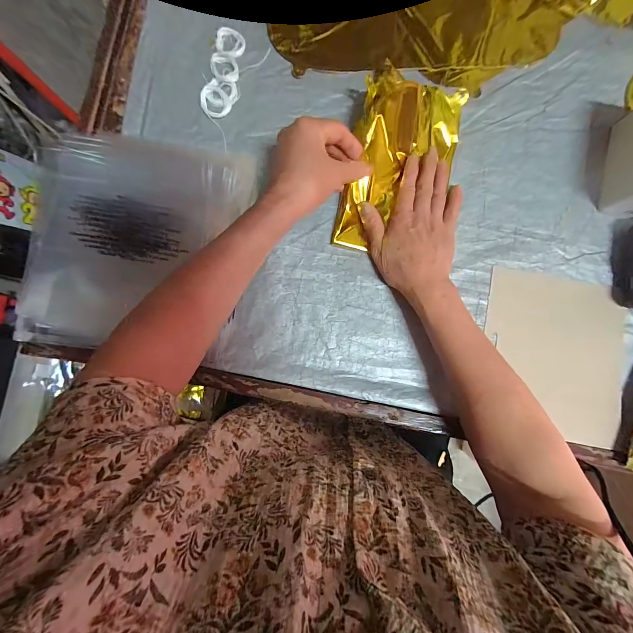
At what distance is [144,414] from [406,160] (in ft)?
1.296

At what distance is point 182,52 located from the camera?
39.2 centimetres

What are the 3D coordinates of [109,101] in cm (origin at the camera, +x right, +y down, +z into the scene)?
(-27.3, -28.3, 39.3)

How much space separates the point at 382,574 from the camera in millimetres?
192

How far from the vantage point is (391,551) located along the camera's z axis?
0.668 ft

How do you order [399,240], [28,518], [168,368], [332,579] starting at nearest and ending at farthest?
[28,518], [332,579], [168,368], [399,240]

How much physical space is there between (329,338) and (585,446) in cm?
32.4

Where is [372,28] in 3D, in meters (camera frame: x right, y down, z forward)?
(0.074, -0.380, 0.394)

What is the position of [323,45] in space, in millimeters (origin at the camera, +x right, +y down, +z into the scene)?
(10, -362, 399)

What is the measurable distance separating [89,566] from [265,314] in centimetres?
26.3

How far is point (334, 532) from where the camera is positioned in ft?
0.673

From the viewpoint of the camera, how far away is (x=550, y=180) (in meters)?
0.379

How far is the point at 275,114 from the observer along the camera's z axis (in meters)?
0.396

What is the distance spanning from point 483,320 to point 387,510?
0.819 ft

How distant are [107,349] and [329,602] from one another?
0.781 ft

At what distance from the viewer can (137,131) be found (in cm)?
38.3

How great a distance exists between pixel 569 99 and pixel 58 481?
636 millimetres

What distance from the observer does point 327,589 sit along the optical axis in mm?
175

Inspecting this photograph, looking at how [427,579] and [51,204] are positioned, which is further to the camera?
[51,204]

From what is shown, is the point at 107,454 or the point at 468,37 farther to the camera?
the point at 468,37

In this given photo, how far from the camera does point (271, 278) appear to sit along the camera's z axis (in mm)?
373

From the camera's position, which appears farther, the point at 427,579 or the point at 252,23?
the point at 252,23

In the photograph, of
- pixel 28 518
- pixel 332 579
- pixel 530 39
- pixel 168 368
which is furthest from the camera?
pixel 530 39
